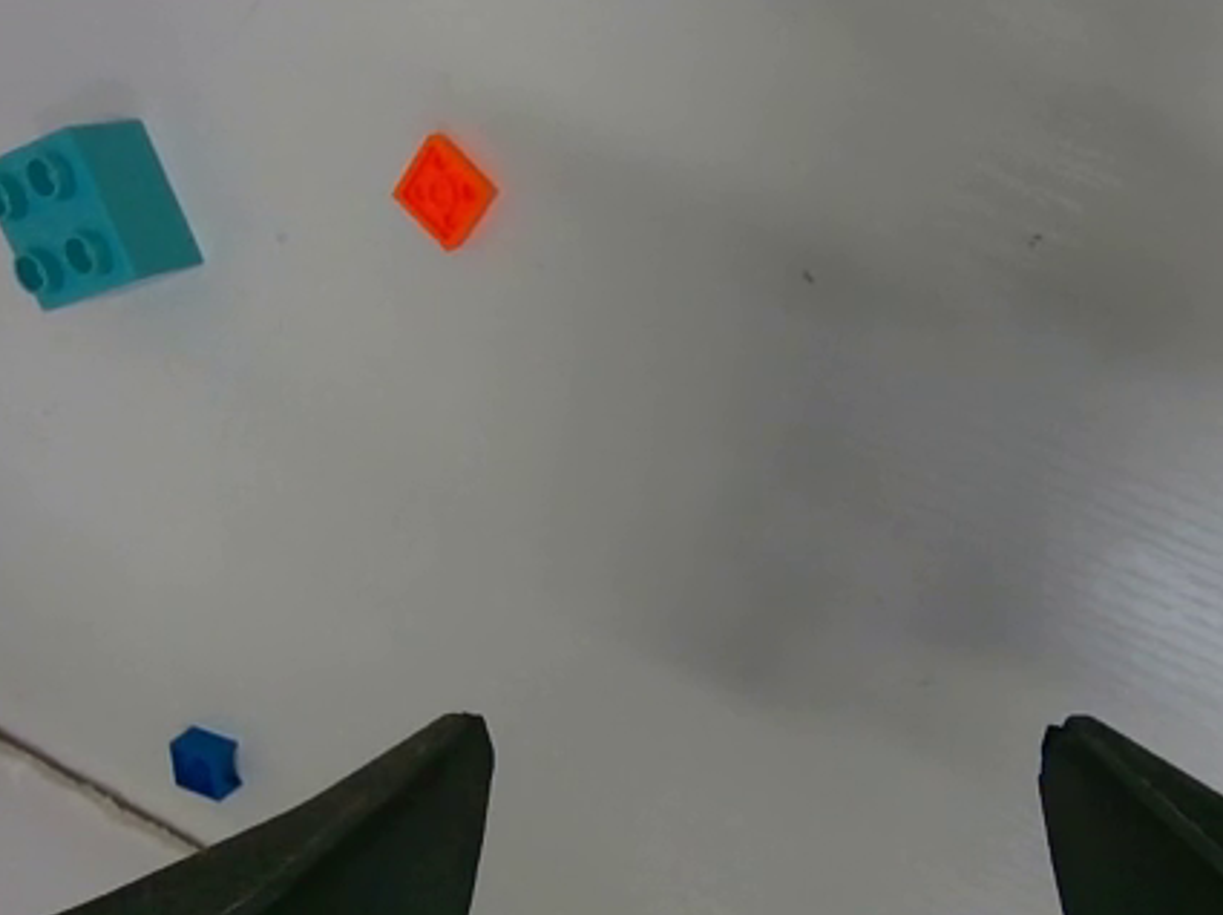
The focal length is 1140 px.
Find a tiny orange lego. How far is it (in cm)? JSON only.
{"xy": [438, 188], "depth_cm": 22.2}
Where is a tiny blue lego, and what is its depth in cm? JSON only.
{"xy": [82, 202], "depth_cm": 23.0}
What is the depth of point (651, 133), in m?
0.204
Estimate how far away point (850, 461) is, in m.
0.219
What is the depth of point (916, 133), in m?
0.190
